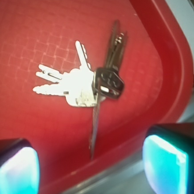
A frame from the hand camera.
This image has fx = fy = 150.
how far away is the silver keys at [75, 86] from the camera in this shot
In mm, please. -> The depth is 111 mm.
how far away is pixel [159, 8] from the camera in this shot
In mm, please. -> The depth is 105 mm.
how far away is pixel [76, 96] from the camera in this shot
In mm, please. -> The depth is 111 mm.
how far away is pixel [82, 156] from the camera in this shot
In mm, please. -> The depth is 110 mm.
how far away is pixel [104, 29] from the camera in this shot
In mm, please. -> The depth is 117 mm.
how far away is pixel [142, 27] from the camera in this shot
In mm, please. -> The depth is 120 mm.
